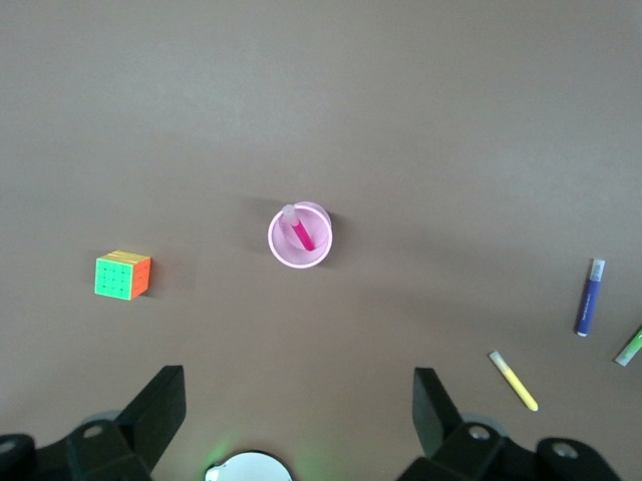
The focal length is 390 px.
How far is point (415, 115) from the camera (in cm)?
59.8
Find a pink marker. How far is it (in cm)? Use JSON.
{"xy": [288, 210], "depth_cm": 53.1}
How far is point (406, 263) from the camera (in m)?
0.645
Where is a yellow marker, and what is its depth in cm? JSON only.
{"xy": [496, 356], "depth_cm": 66.5}
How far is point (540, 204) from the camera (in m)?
0.617
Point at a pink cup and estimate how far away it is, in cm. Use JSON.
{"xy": [286, 246], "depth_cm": 61.5}
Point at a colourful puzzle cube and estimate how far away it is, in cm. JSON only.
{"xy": [121, 271], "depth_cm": 60.9}
